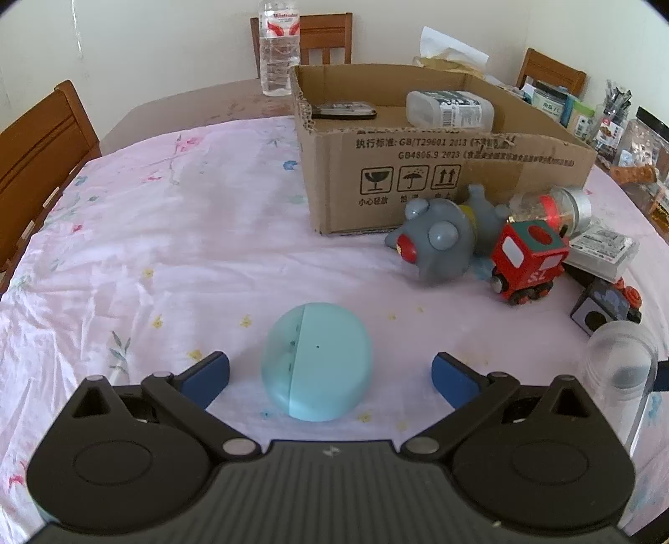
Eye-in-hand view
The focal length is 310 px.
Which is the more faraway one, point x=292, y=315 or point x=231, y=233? Point x=231, y=233.
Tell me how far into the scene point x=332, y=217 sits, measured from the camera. Approx. 19.9 cm.
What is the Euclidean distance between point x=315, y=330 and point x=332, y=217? Approx. 8.6 cm.
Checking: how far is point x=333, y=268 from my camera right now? Approx. 19.3 cm.
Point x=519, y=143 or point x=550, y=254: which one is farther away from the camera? Point x=519, y=143.
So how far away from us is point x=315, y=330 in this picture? Approx. 14.1 cm.
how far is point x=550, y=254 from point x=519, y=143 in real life Approx. 8.6 cm.
